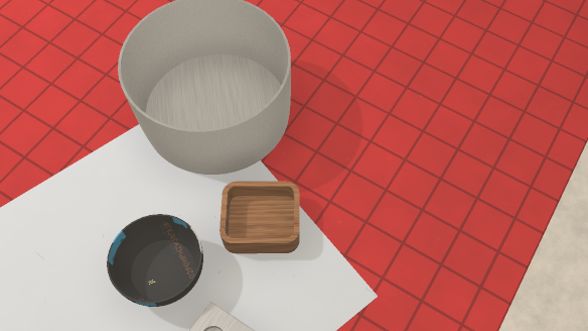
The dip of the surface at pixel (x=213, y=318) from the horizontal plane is 0 degrees.
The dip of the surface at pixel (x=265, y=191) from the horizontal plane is 88 degrees.
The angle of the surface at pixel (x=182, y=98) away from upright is 90 degrees.
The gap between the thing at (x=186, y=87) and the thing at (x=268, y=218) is 2.4 cm.
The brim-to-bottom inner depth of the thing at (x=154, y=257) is 3.5 cm.
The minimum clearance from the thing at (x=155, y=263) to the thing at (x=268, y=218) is 2.0 cm.
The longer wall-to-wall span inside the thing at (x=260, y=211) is 6.6 cm.
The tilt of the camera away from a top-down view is 29 degrees.
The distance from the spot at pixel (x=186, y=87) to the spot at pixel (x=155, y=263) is 21.2 cm.
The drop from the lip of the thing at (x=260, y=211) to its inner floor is 2.3 cm.
